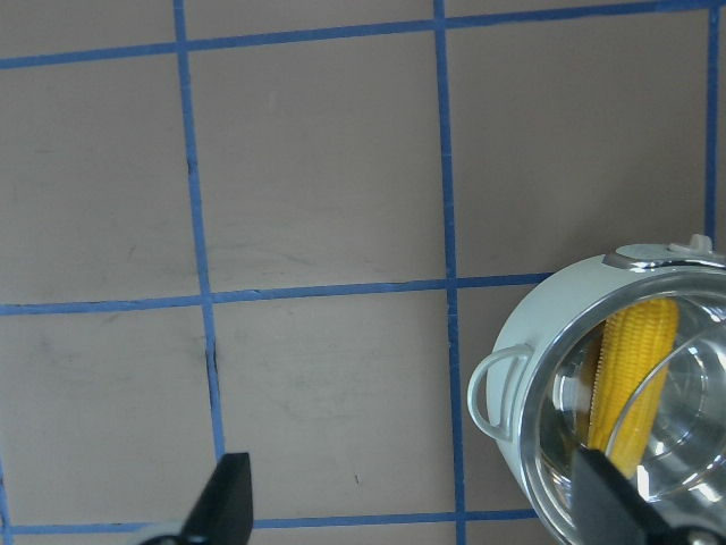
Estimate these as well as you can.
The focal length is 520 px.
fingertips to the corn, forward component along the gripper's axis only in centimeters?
25.0 centimeters along the approach axis.
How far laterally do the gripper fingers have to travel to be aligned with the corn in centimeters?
Around 20.2 centimeters right.
